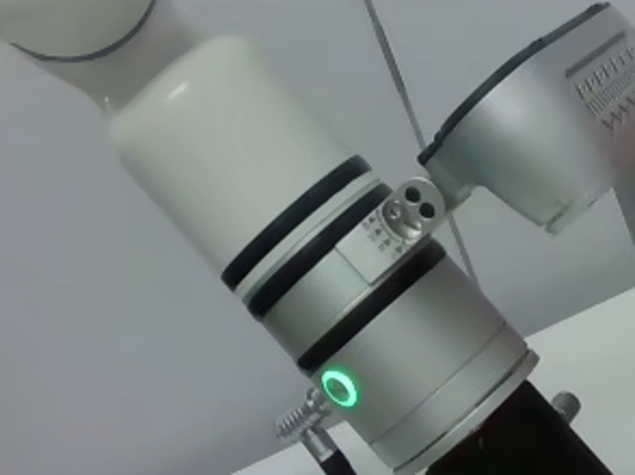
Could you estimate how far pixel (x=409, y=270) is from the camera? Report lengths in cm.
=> about 39.3 centimeters
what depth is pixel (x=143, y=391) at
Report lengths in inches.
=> about 32.5 inches
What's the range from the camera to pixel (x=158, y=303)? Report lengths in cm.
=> about 81.2 centimeters
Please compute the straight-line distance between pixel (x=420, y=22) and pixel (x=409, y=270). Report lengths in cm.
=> about 42.6 centimeters
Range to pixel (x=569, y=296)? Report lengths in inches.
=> about 33.6 inches
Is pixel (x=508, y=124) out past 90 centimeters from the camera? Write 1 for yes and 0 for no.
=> 0
